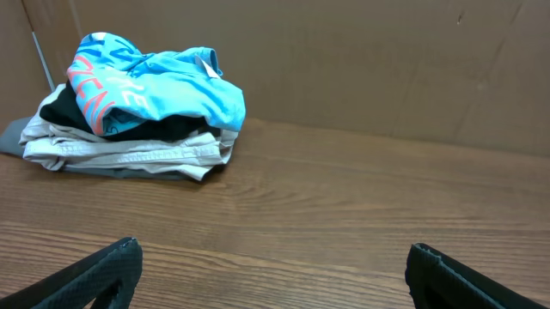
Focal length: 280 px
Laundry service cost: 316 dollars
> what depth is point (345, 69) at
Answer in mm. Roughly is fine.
558
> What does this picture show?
A small pile of clothes, with a bright blue printed one on top, sits on a brown wood-grain surface in front of a brown wall, with two dark gripper fingers at the bottom edge.
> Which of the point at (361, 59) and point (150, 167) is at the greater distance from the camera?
point at (361, 59)
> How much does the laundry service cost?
316 dollars
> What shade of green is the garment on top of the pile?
It's bright blue, not green.
